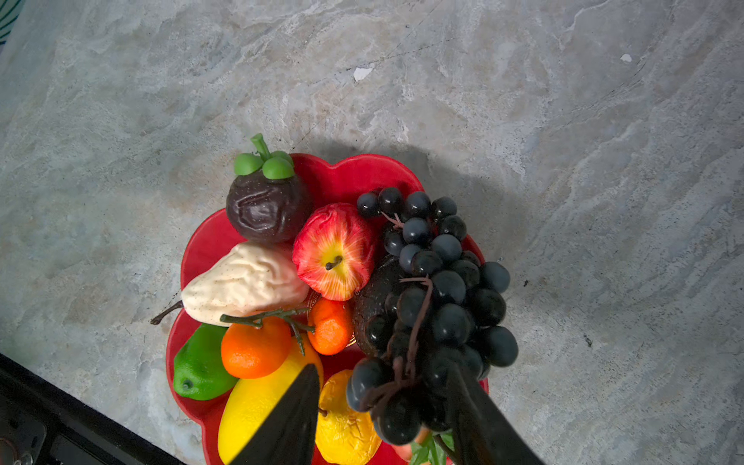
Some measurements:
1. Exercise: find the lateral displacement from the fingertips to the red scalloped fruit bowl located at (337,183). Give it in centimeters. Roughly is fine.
left: 4 cm
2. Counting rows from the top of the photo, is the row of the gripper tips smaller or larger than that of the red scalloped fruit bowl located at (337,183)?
larger
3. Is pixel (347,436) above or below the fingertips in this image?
below
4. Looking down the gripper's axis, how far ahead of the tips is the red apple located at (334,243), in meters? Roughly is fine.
roughly 0.10 m
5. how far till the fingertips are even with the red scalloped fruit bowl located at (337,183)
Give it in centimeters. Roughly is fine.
roughly 15 cm
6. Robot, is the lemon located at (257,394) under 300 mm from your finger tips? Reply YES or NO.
YES
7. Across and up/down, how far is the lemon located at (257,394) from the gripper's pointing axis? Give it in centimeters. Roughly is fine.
left: 9 cm, down: 9 cm
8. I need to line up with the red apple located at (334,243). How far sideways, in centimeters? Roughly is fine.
left: 3 cm
